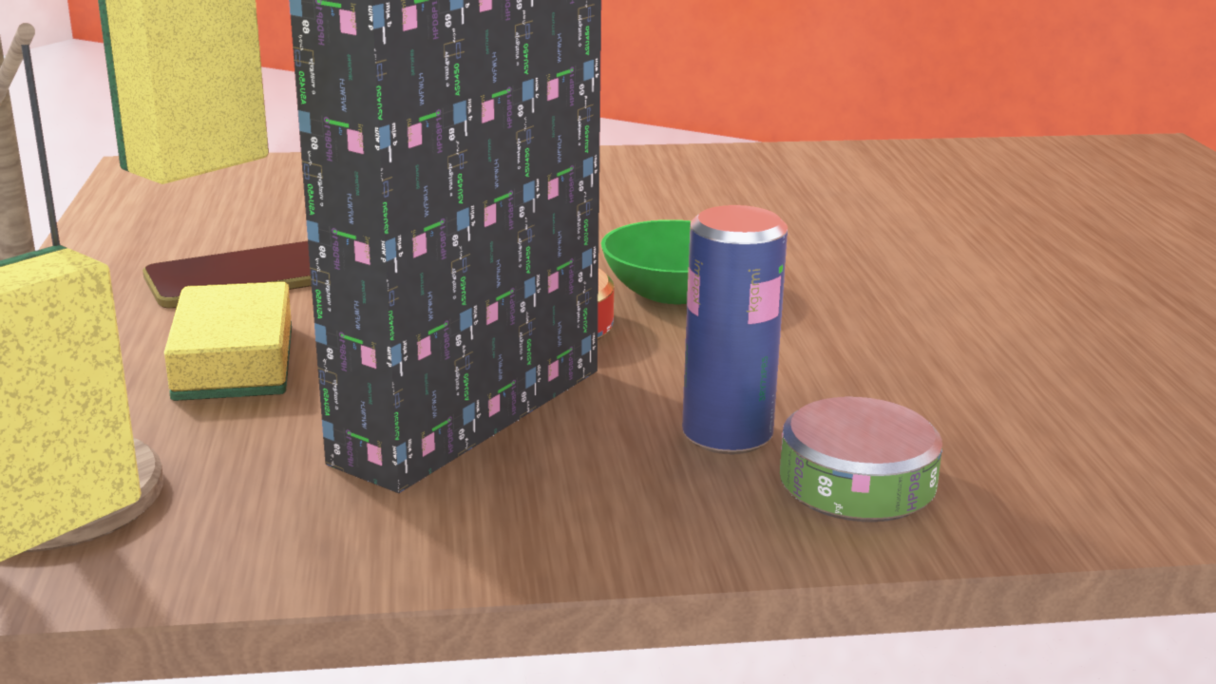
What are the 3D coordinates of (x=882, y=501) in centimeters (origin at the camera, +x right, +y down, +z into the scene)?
(14.2, 8.2, 73.0)

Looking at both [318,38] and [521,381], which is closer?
[318,38]

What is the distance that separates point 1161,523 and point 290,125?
140.90 inches

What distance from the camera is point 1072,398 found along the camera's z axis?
0.877m

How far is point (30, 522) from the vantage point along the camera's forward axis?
558mm

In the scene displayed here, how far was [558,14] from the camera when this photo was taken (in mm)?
774

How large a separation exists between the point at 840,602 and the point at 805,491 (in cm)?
7.6

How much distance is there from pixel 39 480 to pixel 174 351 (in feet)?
0.966

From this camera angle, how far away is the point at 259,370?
2.811 feet

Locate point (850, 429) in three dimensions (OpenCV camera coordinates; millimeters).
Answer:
(130, 47, 759)

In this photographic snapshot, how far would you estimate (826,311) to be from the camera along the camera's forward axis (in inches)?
39.32

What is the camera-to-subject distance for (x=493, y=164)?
2.487 ft

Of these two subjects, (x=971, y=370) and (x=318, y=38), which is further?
(x=971, y=370)

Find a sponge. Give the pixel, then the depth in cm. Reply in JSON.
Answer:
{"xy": [230, 342], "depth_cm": 85.6}

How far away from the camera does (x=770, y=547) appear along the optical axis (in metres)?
0.716

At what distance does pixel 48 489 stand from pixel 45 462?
0.040ft

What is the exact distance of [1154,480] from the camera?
78.5cm

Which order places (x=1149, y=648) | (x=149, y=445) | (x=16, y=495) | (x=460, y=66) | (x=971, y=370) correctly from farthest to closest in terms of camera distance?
1. (x=1149, y=648)
2. (x=971, y=370)
3. (x=149, y=445)
4. (x=460, y=66)
5. (x=16, y=495)
